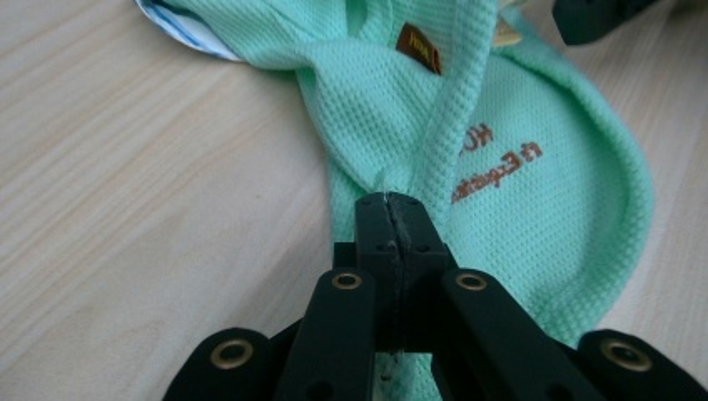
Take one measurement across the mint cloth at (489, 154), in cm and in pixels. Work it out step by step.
Actual span ≈ 19.2 cm
Endpoints: (212, 30), (648, 225)
Span in the image = √((648 - 212)² + (225 - 30)²) = 478 px
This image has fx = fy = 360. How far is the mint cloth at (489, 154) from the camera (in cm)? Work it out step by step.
Distance from the camera = focal length · actual span / span in the image = 360 · 19.2 / 478 = 14.5 cm
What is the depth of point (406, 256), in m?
0.077
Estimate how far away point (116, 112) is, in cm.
14.6
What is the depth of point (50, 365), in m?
0.111
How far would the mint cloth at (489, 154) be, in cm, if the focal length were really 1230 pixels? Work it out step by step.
Distance from the camera = focal length · actual span / span in the image = 1230 · 19.2 / 478 = 49.4 cm
